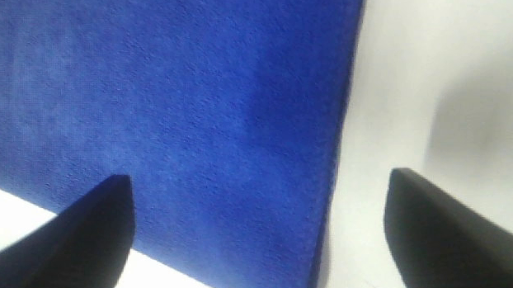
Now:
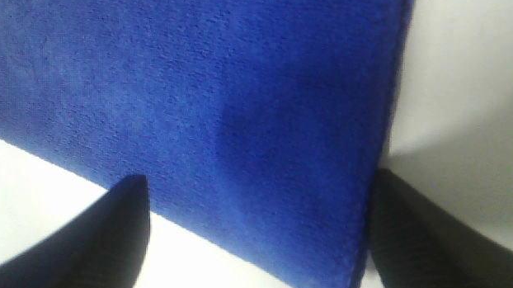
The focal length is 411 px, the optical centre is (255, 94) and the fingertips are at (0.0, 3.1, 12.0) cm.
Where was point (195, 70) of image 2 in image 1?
[187, 136]
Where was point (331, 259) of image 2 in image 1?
[288, 283]
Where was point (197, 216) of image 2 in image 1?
[178, 254]
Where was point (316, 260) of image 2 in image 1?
[277, 284]
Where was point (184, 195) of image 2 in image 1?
[168, 236]
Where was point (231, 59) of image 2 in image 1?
[217, 129]
